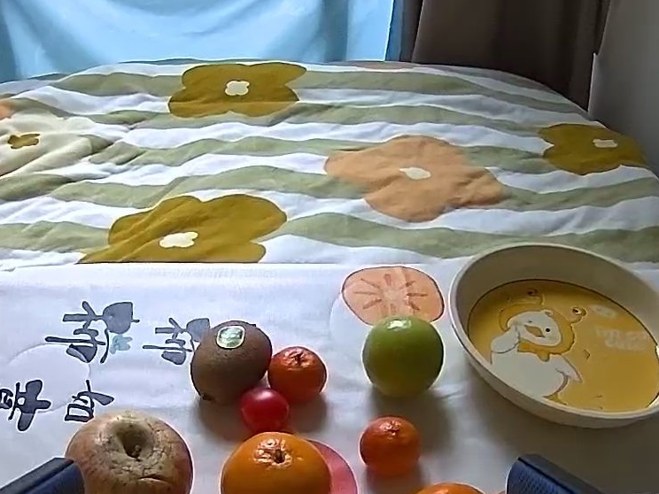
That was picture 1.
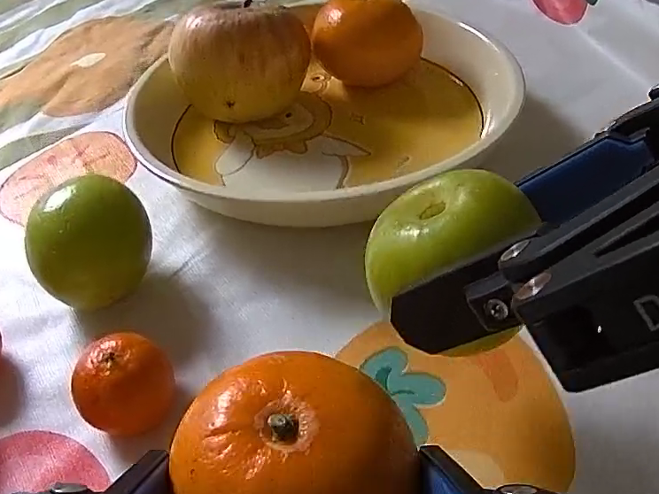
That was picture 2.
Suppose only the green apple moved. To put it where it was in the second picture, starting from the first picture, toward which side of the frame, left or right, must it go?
left
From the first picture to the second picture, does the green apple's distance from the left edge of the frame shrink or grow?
shrink
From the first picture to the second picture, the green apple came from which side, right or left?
right
